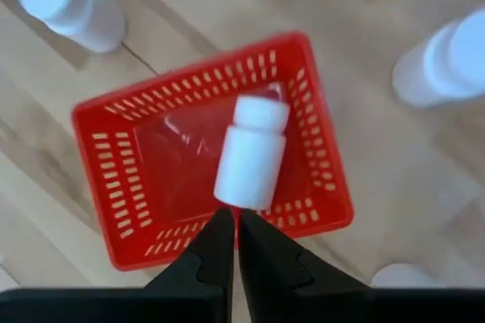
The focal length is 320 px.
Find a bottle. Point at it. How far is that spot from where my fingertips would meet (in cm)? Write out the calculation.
Where the fingertips would meet: at (235, 221), depth: about 11.0 cm
Bottle: at (461, 64), depth: about 14.8 cm
Ahead = object depth - fingertip depth = 14.8 - 11.0 = 3.8 cm
Right of the fingertips: about 11.1 cm
Down from the fingertips: about -6.7 cm
Total distance = sqrt(ahead^2 + right^2 + down^2) = sqrt(3.8^2 + 11.1^2 + (-6.7)^2) = 13.5 cm
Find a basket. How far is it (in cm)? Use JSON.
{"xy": [150, 231], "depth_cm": 24.1}
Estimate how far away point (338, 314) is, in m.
0.040
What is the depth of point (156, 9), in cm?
24.7
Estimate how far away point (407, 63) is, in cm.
19.7
